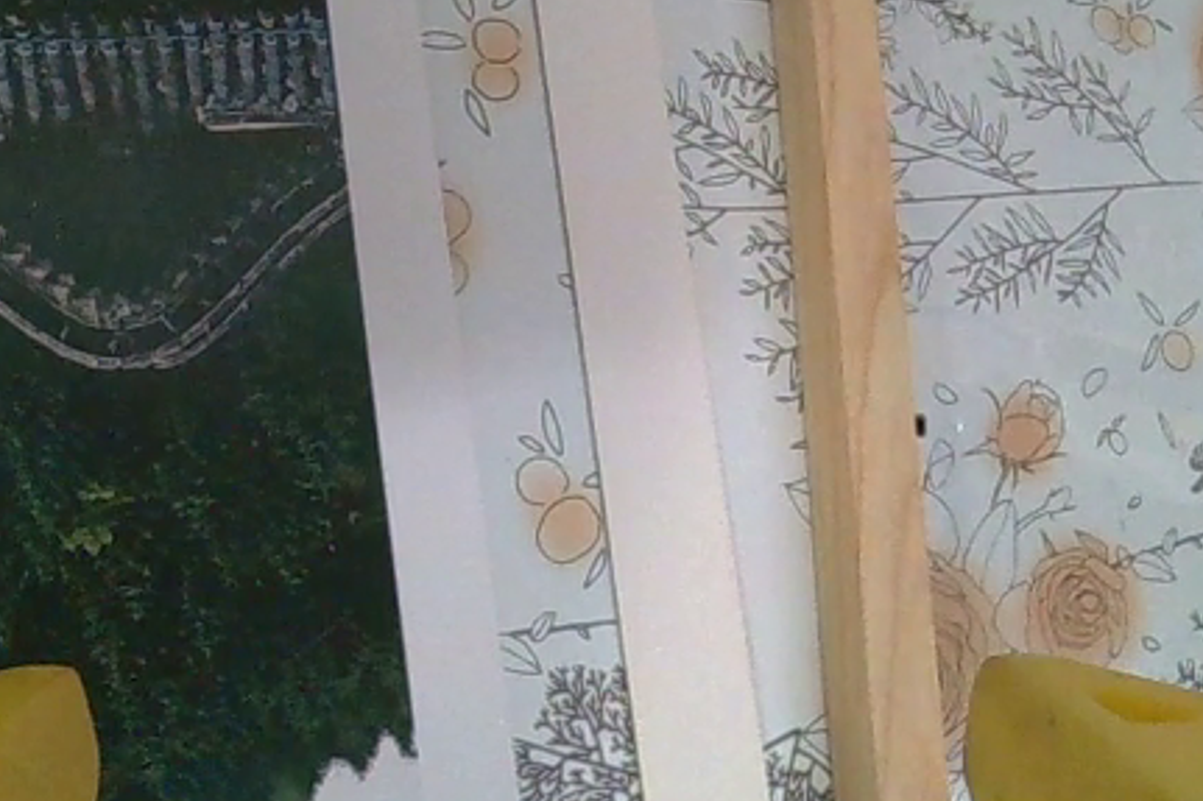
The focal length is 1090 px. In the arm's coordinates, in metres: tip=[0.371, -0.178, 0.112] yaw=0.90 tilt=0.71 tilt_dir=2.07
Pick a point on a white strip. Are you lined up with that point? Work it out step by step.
White strip: pixel (434, 520)
Where the gripper would land if lowered vertically: (352, 625)
Gap right in the image ≈ 0.015 m
Gap up in the image ≈ 0.017 m
Image right, in the arm's axes = (cos(yaw), sin(yaw)) = (cos(0.90), sin(0.90)) = (0.622, 0.783)
Image up, in the arm's axes = (-sin(yaw), cos(yaw)) = (-0.783, 0.622)
Move = gap right × image right + gap up × image up = 0.015 × (0.622, 0.783) + 0.017 × (-0.783, 0.622) = (-0.004, 0.022) m
Goal = tip + move = (0.371, -0.178) + (-0.004, 0.022) = (0.367, -0.156) m
Length of the move = √((-0.004)² + 0.022²) = 0.022 m
Lined up (within 0.02 m)? 0.022 ≥ 0.02, so no
